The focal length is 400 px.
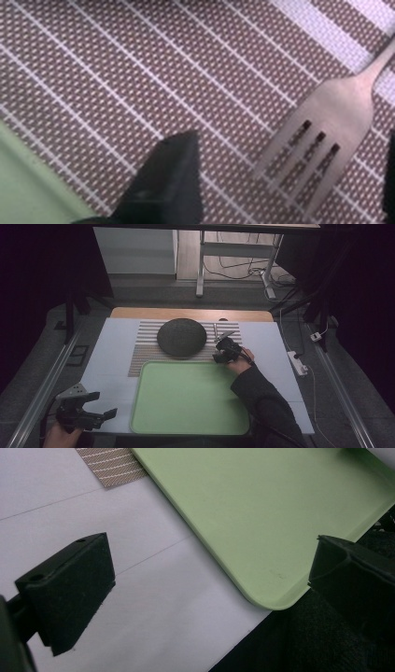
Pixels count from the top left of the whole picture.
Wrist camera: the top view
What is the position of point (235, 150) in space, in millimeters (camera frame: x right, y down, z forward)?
(12, 12, 119)

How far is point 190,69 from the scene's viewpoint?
0.128m

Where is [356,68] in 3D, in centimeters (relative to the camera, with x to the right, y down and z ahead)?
(5.4, -1.5, 13.0)

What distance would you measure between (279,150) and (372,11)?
6.5cm

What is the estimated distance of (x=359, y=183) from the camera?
0.379ft

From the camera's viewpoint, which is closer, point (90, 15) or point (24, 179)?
point (24, 179)

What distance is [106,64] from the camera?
0.128 m

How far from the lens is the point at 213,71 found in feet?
0.420

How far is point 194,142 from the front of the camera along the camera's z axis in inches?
3.56

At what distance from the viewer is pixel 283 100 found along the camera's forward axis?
0.125m

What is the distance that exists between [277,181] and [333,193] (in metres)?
0.018

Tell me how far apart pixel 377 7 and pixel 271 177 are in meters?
0.076

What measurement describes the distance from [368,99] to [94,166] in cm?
8.8

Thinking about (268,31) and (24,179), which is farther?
(268,31)

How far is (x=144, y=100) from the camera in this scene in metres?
0.124

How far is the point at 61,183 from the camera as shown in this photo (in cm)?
11.0
